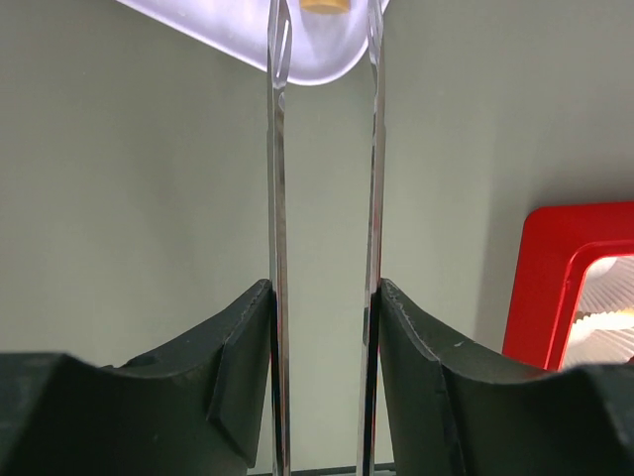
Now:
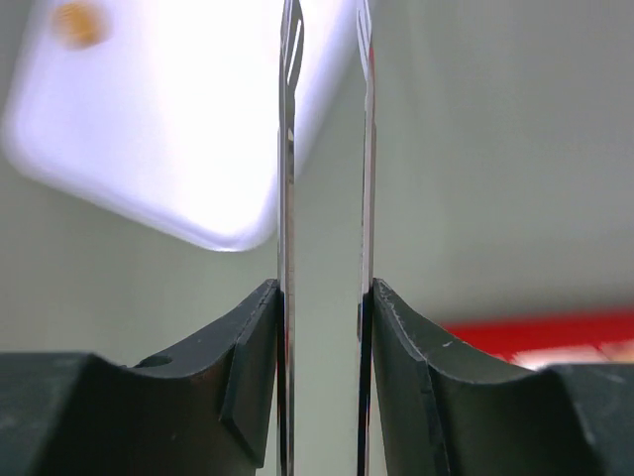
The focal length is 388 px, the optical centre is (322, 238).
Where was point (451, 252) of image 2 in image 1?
[611, 91]
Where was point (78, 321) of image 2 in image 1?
[81, 194]
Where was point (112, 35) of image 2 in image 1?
out of view
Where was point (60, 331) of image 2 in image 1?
[59, 207]
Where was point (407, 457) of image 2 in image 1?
on the gripper
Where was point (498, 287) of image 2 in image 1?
out of view
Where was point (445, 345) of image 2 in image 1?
on the gripper
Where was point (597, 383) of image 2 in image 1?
on the gripper
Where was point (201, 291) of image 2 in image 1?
[251, 148]
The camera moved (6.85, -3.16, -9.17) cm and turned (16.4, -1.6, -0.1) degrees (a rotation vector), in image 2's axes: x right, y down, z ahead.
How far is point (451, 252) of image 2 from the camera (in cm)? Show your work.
Match in image 1: (611, 91)
Lens distortion: small
Without the rotation = (611, 91) rotated by (-16.4, 1.6, 0.1) degrees = (609, 207)
Disparity in x = 609 - 451 = 158 px
Pixels from centre = 609 - 322 = 287 px
Depth = (focal length * move right - pixels from centre * move ahead) / disparity = (388 * 6.85 - 287 * (-9.17)) / 158 = (2657.8 - (-2631.79)) / 158 = 5289.59 / 158 = 33.5 cm
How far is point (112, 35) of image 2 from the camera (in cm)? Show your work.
Match in image 1: out of view, so can't triangulate
Depth by eye ≈ 30.3 cm
